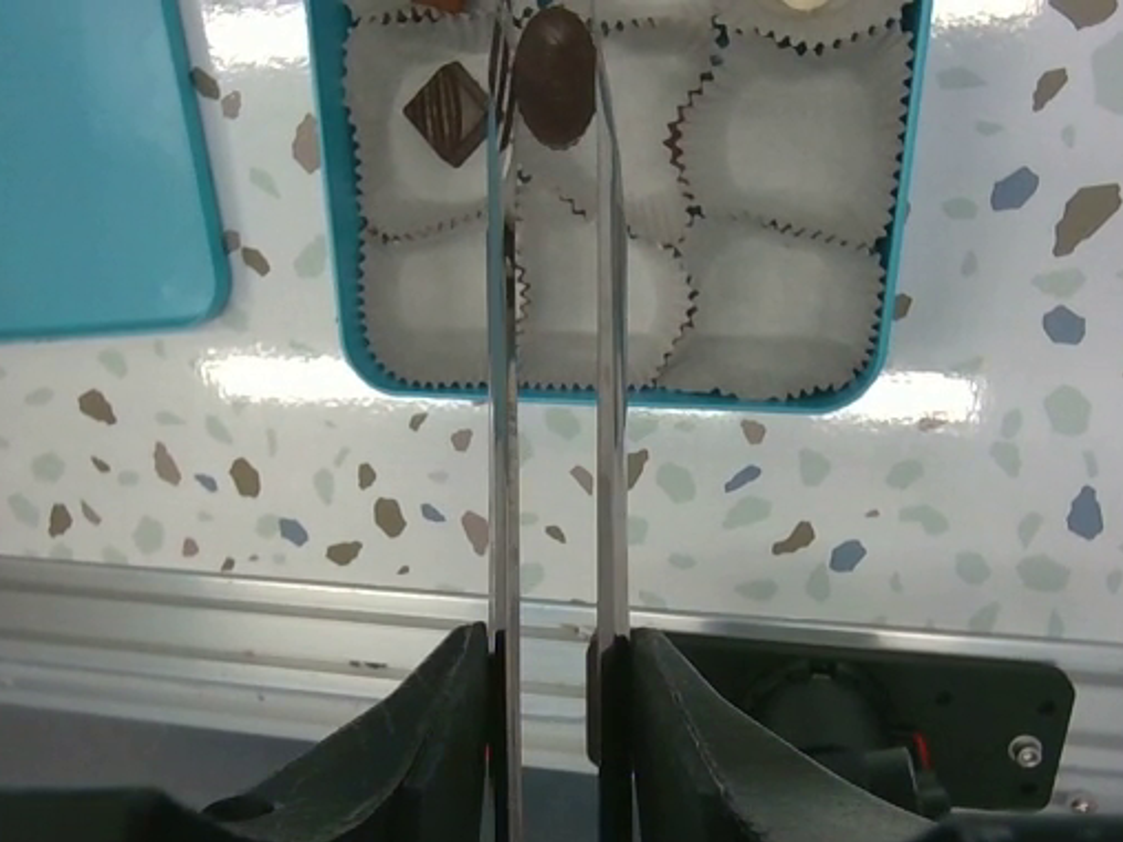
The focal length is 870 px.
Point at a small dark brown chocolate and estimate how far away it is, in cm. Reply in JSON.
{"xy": [445, 111], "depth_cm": 31.1}
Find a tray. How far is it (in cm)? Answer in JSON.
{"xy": [345, 204], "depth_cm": 29.7}
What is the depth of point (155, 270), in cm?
36.4
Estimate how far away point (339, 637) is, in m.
0.418
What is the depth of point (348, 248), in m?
0.300
